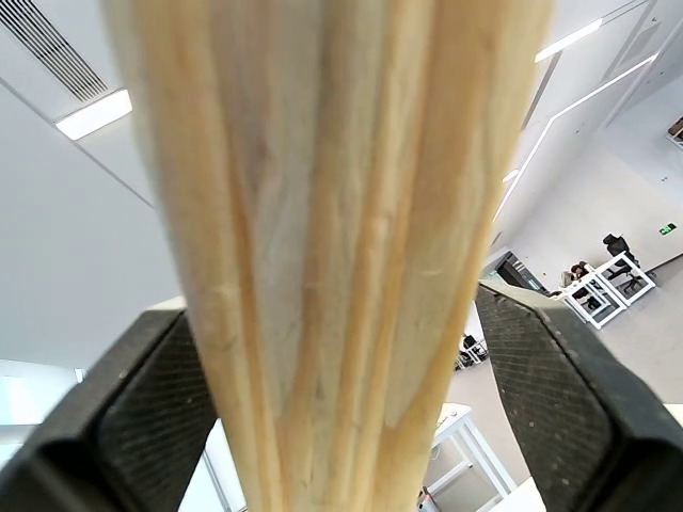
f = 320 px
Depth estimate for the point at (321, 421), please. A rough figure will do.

7 cm

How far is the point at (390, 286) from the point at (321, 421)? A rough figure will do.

4 cm

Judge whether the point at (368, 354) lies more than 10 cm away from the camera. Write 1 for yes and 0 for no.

0

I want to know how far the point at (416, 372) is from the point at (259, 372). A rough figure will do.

4 cm

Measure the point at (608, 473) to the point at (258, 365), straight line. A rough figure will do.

6 cm

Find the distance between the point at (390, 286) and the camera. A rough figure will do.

7 cm

